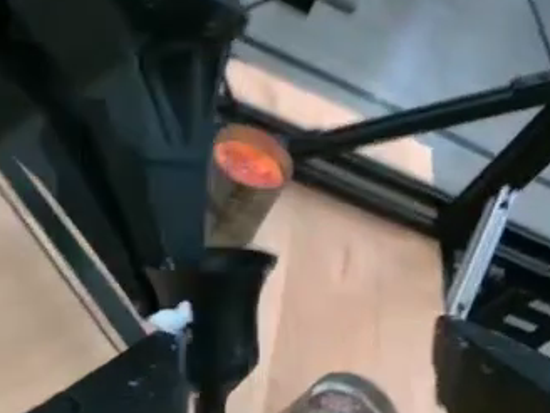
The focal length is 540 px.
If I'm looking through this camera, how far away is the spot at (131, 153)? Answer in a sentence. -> The camera is separated from the spot at (131, 153) by 118 mm.
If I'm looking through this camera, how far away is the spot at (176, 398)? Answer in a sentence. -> The camera is separated from the spot at (176, 398) by 91 mm.
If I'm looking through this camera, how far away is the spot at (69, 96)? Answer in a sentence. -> The camera is separated from the spot at (69, 96) by 131 mm.
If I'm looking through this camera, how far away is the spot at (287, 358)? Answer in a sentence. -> The camera is separated from the spot at (287, 358) by 459 mm.
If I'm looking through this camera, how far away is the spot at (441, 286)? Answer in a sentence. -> The camera is separated from the spot at (441, 286) by 597 mm.
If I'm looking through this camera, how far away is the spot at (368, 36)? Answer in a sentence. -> The camera is separated from the spot at (368, 36) by 2866 mm.
